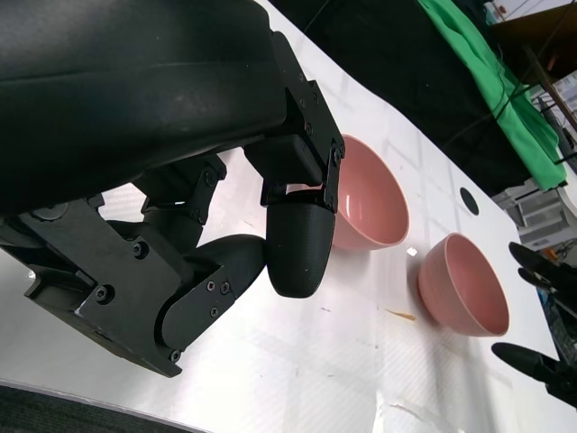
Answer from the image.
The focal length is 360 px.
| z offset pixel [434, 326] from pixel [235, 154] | 8 cm |
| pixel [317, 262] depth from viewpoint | 13 cm |
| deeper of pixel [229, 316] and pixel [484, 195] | Pixel [484, 195] |
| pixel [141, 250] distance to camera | 9 cm |
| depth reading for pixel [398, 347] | 35 cm |
